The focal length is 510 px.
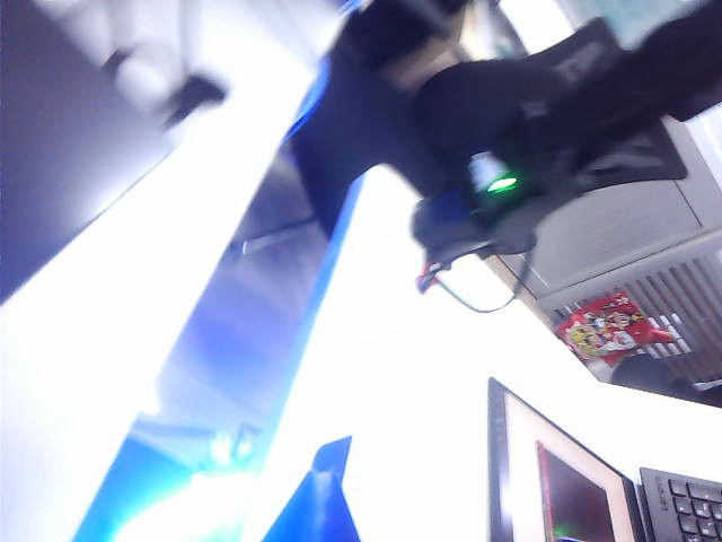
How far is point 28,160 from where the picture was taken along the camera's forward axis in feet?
0.527

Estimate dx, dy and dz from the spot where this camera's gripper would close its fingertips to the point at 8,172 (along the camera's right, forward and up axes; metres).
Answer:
(-0.100, 0.060, 0.068)

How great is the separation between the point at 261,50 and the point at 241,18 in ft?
0.083

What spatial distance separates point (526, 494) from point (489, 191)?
0.840ft

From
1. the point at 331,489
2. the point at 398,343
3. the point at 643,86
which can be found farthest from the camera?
the point at 398,343

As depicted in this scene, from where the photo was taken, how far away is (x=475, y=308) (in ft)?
1.712

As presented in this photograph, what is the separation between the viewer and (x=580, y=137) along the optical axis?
0.348 metres

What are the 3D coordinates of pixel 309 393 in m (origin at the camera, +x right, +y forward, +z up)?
(-0.039, 0.328, -0.077)

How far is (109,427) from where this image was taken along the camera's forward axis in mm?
223

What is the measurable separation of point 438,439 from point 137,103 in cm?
31.6

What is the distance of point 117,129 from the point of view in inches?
7.49

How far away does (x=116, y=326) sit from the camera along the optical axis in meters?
0.240

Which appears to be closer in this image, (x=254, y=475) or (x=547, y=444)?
(x=254, y=475)

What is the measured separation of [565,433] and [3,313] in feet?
1.622

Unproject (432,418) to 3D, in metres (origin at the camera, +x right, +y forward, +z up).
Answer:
(0.049, 0.408, -0.116)

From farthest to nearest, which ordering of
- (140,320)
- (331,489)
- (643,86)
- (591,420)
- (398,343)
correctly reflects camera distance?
(591,420), (398,343), (643,86), (140,320), (331,489)

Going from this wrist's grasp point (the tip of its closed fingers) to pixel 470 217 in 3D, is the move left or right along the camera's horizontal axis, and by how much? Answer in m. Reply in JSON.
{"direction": "right", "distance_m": 0.088}

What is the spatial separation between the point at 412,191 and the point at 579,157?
201 millimetres

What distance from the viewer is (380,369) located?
38.6 centimetres

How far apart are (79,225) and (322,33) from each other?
1.297 feet

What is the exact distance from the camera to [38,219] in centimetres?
15.7

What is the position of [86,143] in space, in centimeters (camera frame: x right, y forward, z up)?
(-9.8, 17.8, 4.4)

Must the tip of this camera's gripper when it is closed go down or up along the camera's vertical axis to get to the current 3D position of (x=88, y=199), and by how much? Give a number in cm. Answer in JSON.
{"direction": "up", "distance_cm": 6.2}

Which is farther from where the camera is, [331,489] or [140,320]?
[140,320]

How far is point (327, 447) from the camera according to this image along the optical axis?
321 millimetres

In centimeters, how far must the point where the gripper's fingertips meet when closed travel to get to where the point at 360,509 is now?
25.0

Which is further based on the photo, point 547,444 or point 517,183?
point 547,444
